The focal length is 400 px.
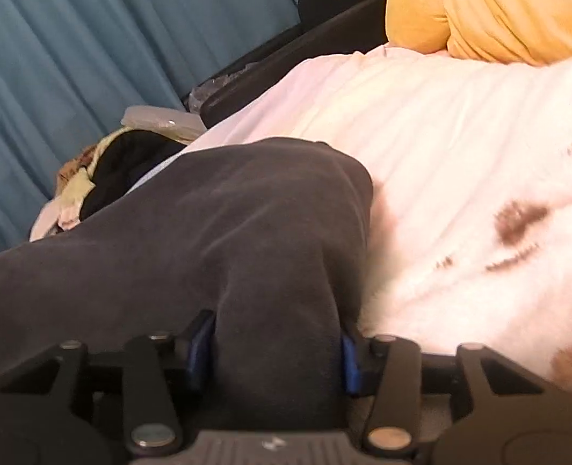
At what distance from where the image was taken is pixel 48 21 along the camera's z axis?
1.175 metres

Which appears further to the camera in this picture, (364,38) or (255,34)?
(255,34)

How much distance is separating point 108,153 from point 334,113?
0.941 m

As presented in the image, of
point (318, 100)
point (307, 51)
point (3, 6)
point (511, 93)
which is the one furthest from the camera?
point (3, 6)

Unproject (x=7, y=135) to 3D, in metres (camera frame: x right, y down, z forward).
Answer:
(-1.078, -0.378, 1.247)

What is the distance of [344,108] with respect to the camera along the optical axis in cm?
32.6

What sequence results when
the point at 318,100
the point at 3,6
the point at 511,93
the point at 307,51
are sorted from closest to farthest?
1. the point at 511,93
2. the point at 318,100
3. the point at 307,51
4. the point at 3,6

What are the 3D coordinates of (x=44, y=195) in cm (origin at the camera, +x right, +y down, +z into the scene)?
(-95.3, -14.7, 137.4)

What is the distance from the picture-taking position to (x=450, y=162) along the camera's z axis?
0.206 metres

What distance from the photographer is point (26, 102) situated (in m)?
1.243

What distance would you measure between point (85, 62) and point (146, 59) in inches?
9.54

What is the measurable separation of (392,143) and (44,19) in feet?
5.079

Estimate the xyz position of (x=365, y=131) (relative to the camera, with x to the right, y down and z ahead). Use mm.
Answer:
(58, -73, 280)

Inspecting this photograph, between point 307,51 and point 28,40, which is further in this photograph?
point 28,40

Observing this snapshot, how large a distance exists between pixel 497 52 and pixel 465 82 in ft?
0.461

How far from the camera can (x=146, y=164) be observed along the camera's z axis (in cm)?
107.0

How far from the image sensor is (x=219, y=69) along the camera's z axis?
1513mm

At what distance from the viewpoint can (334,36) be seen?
0.844 m

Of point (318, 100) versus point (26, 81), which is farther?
point (26, 81)

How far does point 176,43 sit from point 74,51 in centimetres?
40.8

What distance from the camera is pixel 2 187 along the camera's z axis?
1.292 metres

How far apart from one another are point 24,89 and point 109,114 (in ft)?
1.222

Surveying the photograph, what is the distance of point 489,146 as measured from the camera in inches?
7.73
